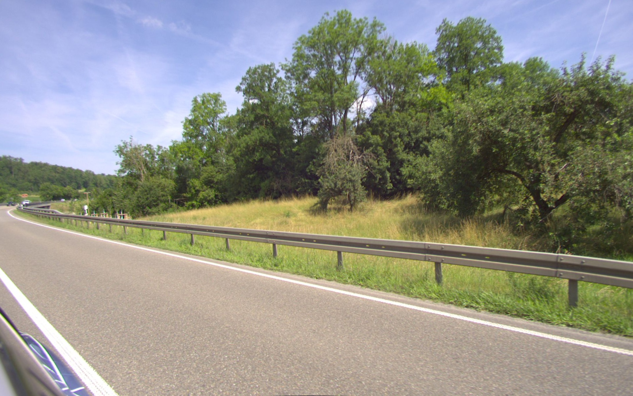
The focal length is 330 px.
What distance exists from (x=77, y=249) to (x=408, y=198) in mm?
25830

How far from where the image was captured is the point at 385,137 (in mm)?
31392

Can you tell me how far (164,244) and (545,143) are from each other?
14.5 m

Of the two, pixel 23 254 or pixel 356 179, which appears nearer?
pixel 23 254

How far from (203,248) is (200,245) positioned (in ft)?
1.97

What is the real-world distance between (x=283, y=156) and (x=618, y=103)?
139 feet

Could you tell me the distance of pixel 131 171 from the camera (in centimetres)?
7018

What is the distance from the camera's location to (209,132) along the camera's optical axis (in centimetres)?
6317

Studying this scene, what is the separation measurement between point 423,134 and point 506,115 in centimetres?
1999

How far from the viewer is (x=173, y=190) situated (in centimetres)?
6815

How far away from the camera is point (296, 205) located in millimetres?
36647

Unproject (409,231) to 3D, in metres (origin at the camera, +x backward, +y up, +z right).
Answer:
(-16.16, -1.64, 4.79)

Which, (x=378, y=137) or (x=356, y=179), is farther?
(x=378, y=137)

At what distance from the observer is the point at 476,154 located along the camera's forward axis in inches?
621

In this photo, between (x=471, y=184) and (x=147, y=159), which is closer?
(x=471, y=184)

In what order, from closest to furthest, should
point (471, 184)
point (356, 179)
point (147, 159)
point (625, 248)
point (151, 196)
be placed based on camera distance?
point (625, 248) → point (471, 184) → point (356, 179) → point (151, 196) → point (147, 159)

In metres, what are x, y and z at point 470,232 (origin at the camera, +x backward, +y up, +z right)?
(-13.97, -1.47, 6.76)

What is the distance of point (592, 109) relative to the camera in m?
11.9

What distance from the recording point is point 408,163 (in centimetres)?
3334

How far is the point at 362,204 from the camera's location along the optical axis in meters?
31.5

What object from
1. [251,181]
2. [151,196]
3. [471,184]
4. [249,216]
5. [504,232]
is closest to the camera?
[504,232]

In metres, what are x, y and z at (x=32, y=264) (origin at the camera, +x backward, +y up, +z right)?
(-8.35, -1.67, -7.08)

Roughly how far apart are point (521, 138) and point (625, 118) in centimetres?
355
